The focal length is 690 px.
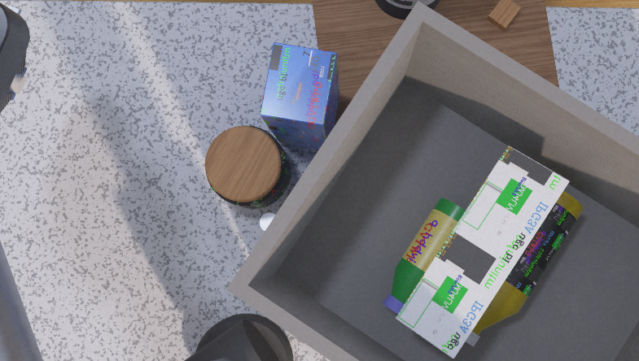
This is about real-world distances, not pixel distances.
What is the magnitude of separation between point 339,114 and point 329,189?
9.7cm

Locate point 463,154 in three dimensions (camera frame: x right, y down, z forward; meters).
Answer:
(0.168, -0.030, 0.801)

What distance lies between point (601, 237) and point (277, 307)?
0.41 m

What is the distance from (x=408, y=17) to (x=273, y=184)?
0.745 feet

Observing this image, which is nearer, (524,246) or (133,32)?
(524,246)

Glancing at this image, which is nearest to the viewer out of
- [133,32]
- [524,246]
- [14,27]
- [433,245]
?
[14,27]

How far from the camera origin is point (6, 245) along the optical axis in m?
0.82

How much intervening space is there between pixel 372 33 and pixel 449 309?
0.35 m

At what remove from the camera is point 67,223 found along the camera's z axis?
0.82 meters

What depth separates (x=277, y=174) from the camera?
0.72 meters

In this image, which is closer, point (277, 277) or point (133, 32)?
point (277, 277)

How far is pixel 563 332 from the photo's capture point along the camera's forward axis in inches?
30.63

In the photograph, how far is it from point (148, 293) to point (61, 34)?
0.33 metres

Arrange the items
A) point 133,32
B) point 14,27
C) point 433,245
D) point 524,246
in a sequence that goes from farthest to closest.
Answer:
point 133,32 → point 433,245 → point 524,246 → point 14,27

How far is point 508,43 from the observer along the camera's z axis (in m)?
0.81

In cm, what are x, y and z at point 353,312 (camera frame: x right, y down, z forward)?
(3.9, 15.2, 79.0)

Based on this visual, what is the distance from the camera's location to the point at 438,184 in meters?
0.80

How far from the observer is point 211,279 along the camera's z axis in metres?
0.80

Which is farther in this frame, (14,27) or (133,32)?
(133,32)

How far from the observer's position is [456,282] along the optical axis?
2.169 ft

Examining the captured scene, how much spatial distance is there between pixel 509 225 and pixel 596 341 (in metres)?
0.22

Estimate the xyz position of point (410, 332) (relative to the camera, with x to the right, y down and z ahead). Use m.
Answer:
(0.104, 0.174, 0.785)

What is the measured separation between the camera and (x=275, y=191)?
735 millimetres
